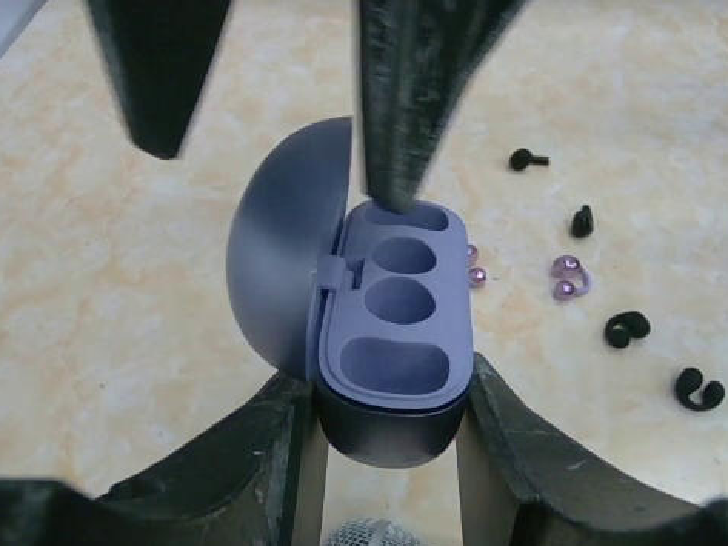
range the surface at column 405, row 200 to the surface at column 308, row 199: 1.7 centimetres
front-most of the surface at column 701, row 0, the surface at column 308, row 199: the surface at column 308, row 199
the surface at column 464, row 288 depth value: 12.8 centimetres
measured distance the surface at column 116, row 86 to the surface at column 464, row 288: 7.8 centimetres
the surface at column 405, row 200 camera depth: 11.6 centimetres
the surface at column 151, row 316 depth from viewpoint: 44.9 centimetres
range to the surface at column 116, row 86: 13.0 centimetres
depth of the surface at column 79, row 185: 53.3 centimetres
